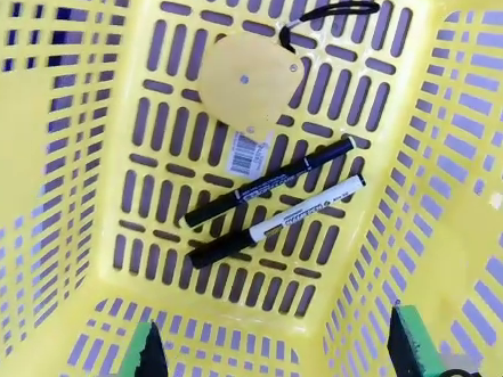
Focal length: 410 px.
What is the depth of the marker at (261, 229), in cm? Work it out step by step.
Physical size: about 13.6 cm
Edge pixels: (191, 262), (364, 183)
Size in pixels = sqrt((364 - 191)^2 + (262 - 183)^2) = 190 px
Depth = focal length * physical size / size in pixels = 410 * 13.6 / 190 = 29.3 cm
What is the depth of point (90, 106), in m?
0.234
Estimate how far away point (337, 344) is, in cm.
28.8
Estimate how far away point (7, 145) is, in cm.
16.6
